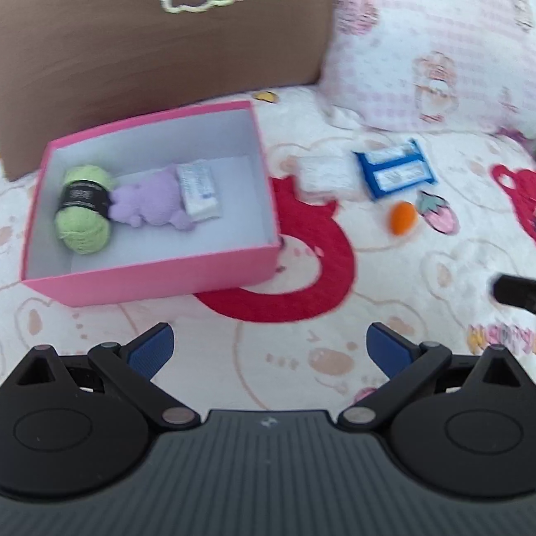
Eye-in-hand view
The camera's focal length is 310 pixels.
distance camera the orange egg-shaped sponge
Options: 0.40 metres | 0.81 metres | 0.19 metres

0.40 metres

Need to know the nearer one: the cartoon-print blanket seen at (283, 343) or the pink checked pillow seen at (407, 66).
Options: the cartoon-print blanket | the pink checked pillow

the cartoon-print blanket

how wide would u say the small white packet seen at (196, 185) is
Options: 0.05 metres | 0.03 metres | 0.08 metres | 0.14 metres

0.05 metres

